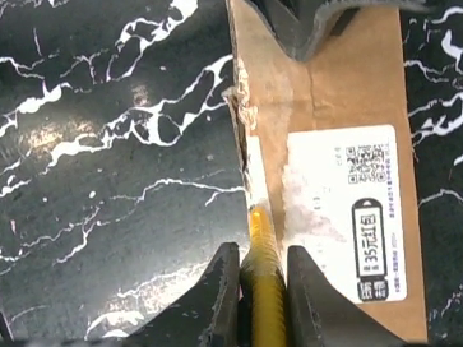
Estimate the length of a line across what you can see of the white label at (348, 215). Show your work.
Real span: about 5.0 cm
Edge pixels: (285, 219), (401, 212)
Span in pixels = sqrt((401 - 285)^2 + (219 - 212)^2) = 116 px
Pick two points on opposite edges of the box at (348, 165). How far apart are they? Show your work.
Real span: about 7.2 cm
Edge pixels: (244, 175), (413, 160)
Span in pixels = sqrt((413 - 244)^2 + (175 - 160)^2) = 170 px
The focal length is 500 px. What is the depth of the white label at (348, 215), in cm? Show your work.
Distance = focal length * real span / span in pixels = 500 * 5.0 / 116 = 21.6 cm
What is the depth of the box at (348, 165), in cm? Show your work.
Distance = focal length * real span / span in pixels = 500 * 7.2 / 170 = 21.2 cm
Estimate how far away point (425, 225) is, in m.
0.283
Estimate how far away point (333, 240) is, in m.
0.215
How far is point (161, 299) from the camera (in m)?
0.299
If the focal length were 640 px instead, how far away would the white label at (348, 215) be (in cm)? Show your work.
Distance = focal length * real span / span in pixels = 640 * 5.0 / 116 = 27.6 cm
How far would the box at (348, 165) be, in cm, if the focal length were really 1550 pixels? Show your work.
Distance = focal length * real span / span in pixels = 1550 * 7.2 / 170 = 65.6 cm
